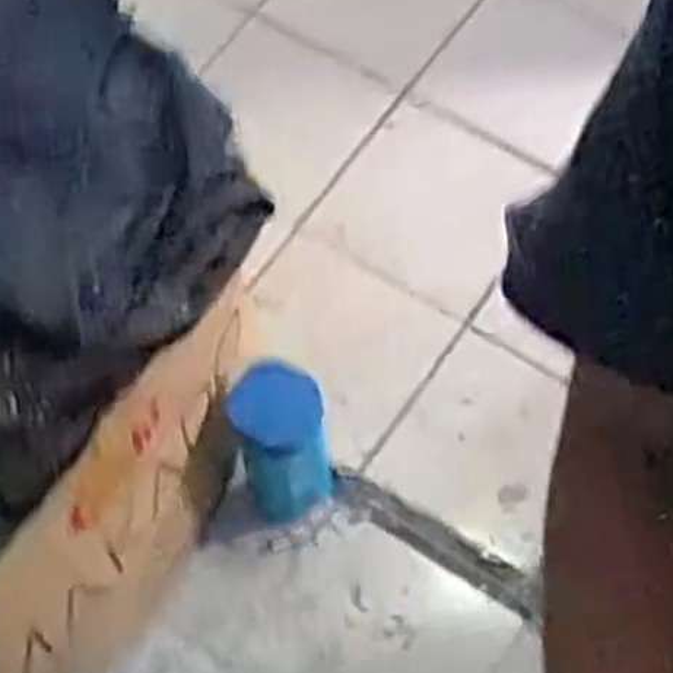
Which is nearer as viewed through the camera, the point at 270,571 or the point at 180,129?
the point at 180,129

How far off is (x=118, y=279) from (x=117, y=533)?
0.734 feet

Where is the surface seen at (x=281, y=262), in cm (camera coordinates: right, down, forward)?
(-5.6, -7.5, 113.3)

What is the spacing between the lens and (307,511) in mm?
991

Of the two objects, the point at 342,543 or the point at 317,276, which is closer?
the point at 342,543

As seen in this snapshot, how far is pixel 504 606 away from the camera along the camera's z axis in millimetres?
957

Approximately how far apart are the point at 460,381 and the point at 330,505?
0.616 feet

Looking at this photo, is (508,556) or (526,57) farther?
(526,57)

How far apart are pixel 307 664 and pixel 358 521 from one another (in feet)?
0.45

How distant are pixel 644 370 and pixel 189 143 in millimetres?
354

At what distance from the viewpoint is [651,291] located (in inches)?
14.95

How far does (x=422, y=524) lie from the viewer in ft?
3.27

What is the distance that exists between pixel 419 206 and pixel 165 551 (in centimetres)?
48.1

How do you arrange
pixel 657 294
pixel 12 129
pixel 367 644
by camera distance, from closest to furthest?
pixel 657 294, pixel 12 129, pixel 367 644

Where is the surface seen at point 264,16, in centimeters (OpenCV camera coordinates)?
(-7.9, -34.9, 125.5)

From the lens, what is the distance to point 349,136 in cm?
118.4

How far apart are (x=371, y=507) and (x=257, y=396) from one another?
191mm

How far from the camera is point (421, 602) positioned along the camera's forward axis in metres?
0.96

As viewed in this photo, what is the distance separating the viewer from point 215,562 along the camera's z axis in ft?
3.12

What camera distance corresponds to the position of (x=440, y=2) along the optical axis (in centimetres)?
128.2

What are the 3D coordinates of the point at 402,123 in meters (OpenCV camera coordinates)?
(0.068, -0.221, 1.193)

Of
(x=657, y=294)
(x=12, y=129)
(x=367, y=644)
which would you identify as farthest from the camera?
(x=367, y=644)

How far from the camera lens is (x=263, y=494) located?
39.61 inches
